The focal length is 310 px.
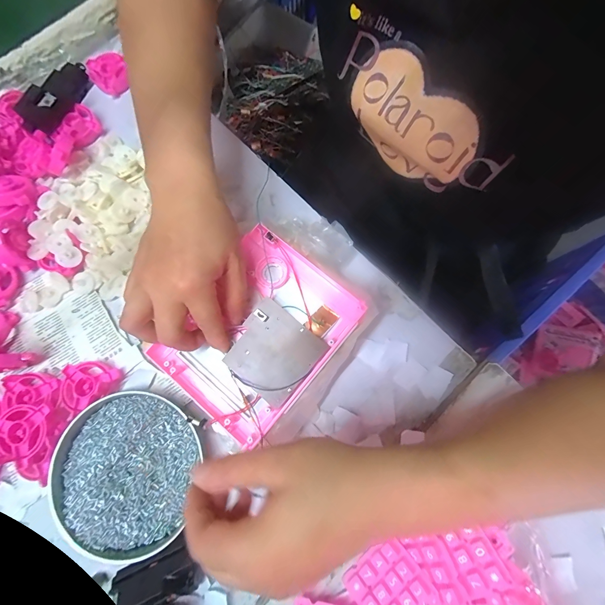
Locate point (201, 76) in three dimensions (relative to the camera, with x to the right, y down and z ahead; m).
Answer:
(-0.080, -0.180, 0.244)

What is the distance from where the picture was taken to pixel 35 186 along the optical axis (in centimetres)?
34.5

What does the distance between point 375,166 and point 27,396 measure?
46.4cm

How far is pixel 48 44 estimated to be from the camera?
0.390 m

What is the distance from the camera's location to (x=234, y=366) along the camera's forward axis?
0.280 m

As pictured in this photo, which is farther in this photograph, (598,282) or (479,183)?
(598,282)

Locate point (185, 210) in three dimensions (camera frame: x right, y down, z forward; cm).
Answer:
(-8.7, -6.8, 22.8)

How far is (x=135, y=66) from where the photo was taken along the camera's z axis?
0.239m

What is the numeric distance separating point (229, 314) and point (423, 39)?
0.766 ft

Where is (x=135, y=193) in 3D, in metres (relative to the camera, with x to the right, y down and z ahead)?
(-0.186, -0.121, 0.341)

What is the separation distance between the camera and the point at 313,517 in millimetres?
159

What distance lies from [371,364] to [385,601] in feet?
0.608

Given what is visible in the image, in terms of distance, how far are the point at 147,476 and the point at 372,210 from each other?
38.5 centimetres

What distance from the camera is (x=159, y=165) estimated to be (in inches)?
9.06

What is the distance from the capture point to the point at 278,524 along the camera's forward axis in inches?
6.32

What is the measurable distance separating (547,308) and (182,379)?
62.3 centimetres

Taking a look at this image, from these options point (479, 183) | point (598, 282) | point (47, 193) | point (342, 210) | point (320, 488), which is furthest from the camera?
point (598, 282)

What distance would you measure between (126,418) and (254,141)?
1.982ft

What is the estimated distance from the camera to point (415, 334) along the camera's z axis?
0.319 meters

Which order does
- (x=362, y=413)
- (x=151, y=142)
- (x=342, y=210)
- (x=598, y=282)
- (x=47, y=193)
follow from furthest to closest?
(x=598, y=282)
(x=342, y=210)
(x=47, y=193)
(x=362, y=413)
(x=151, y=142)

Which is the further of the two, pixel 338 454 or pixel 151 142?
pixel 151 142

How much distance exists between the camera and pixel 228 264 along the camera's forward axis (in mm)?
250

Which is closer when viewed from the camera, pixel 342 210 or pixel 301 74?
pixel 342 210
